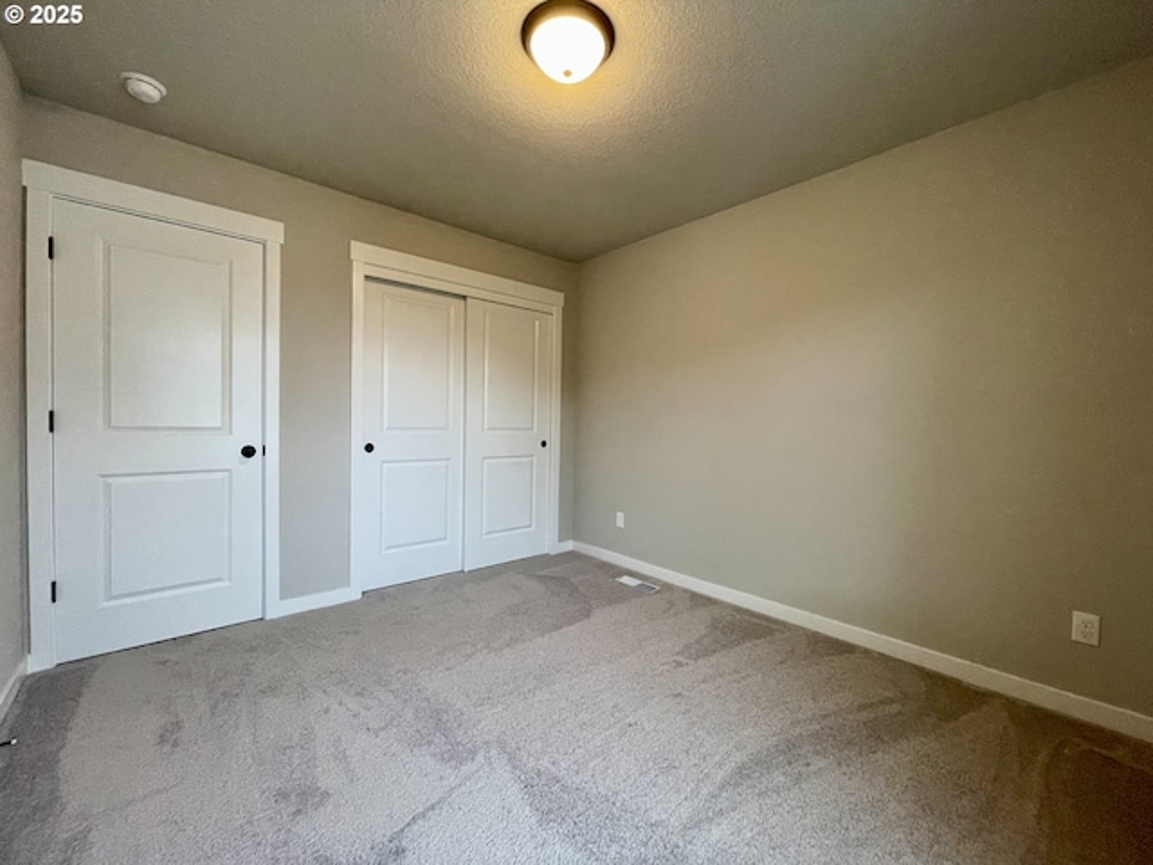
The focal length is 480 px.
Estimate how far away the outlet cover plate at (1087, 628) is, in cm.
184.6
